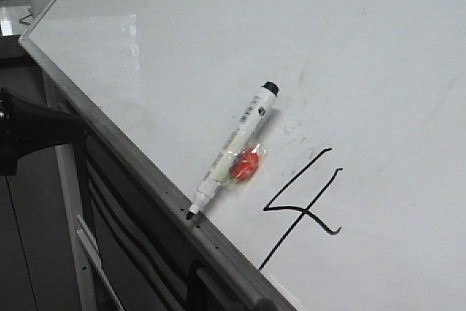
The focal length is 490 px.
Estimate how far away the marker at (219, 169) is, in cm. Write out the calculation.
Actual size ≈ 13.2 cm
Endpoints: (188, 219), (274, 84)
Size in pixels = √((274 − 188)² + (219 − 84)²) = 160 px
Depth = focal length × actual size ÷ size in pixels = 490 × 13.2 ÷ 160 = 40.4 cm
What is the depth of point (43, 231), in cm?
115.1
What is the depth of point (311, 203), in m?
0.35
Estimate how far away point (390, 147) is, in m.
0.33
